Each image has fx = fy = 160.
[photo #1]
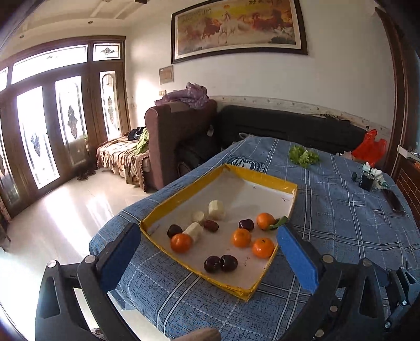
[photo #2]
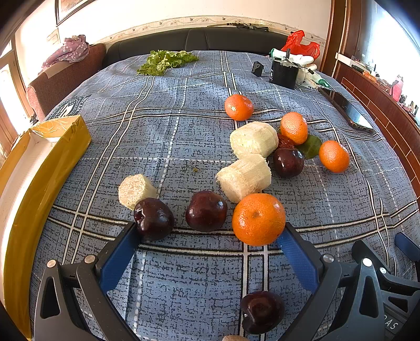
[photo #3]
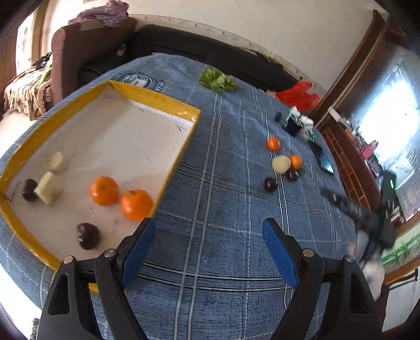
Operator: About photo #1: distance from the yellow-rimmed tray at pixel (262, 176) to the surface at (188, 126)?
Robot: 1.32 meters
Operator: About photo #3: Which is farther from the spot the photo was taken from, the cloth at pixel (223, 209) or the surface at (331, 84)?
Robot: the surface at (331, 84)
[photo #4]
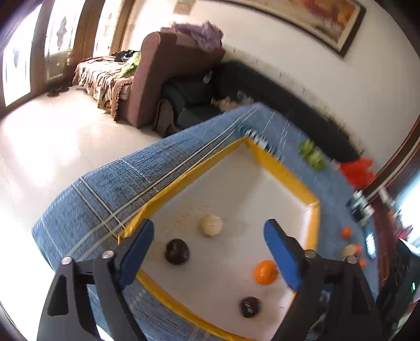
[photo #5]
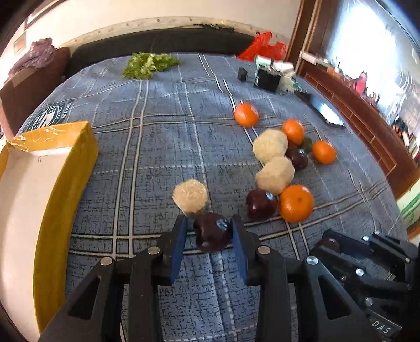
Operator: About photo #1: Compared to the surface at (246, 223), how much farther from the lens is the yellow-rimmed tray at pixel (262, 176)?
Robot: 0.14 meters
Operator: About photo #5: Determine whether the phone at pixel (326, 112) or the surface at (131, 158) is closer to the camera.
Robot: the surface at (131, 158)
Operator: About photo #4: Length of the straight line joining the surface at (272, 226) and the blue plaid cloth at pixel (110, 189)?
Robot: 0.19 meters
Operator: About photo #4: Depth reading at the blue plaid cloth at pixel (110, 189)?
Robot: 0.18 meters
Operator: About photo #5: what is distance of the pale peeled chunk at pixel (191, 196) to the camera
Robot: 0.13 meters
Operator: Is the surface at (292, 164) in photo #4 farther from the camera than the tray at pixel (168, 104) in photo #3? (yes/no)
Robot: yes
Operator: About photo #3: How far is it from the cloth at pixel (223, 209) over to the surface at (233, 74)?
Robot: 1.46 meters
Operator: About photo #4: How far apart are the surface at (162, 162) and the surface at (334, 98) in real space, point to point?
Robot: 1.87 meters
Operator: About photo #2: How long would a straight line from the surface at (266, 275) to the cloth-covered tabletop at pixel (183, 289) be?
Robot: 0.06 meters
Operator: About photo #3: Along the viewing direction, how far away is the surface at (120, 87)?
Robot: 0.27 meters
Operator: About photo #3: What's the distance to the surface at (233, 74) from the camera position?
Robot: 1.28 meters
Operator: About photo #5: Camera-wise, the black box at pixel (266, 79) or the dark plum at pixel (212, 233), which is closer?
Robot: the dark plum
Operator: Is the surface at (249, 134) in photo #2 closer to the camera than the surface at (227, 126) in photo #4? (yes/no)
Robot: yes
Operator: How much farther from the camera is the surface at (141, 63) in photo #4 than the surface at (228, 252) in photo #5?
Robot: 0.82 meters
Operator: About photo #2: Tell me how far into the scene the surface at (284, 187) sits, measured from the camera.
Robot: 0.13 meters
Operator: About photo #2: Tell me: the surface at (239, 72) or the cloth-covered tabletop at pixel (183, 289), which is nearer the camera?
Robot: the cloth-covered tabletop at pixel (183, 289)
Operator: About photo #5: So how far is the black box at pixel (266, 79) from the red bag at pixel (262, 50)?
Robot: 0.85 meters
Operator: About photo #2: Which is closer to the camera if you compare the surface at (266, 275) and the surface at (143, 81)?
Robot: the surface at (266, 275)
